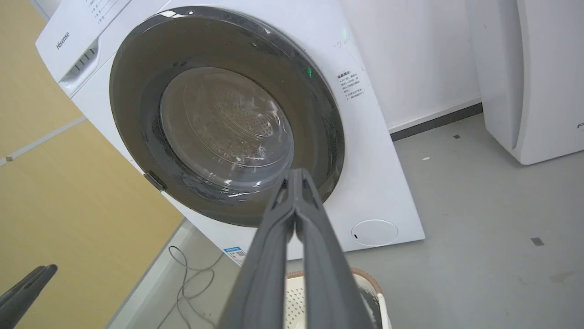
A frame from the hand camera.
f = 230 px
distance from camera to the point at (377, 251)	0.630 metres.
camera range to the point at (395, 276)	0.557 metres.
more distant: the point at (466, 39) or the point at (45, 128)	The point at (45, 128).
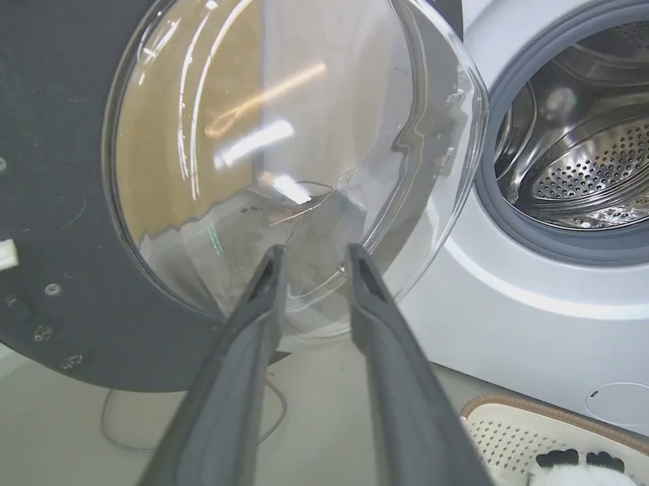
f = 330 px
distance from camera to the point at (444, 366)	0.657 metres.
camera range to the point at (414, 307)	0.613 metres.
more distant: the point at (506, 361) or the point at (558, 285)	The point at (506, 361).
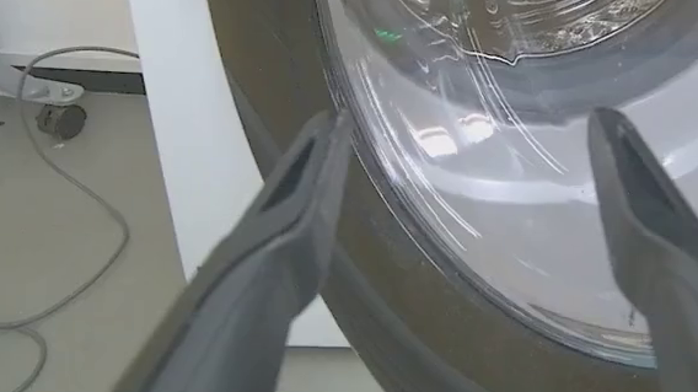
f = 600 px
distance from camera to the point at (35, 358)	0.741 metres.
camera range to the point at (52, 347)	0.751 metres.
more distant: the point at (44, 172) or the point at (134, 322)	The point at (44, 172).
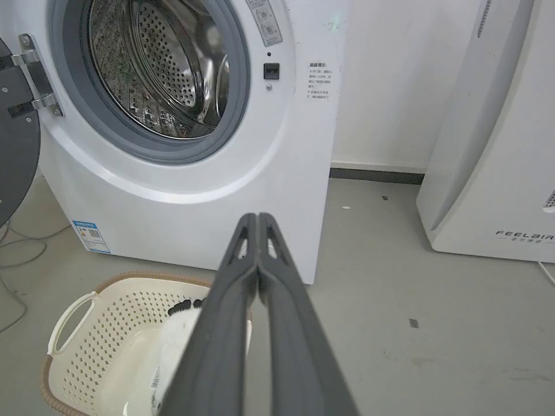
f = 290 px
distance from camera to the point at (309, 34)	0.353 metres.
camera range to the point at (468, 329)	0.616 metres.
more distant: the point at (395, 119) or the point at (206, 51)	The point at (395, 119).
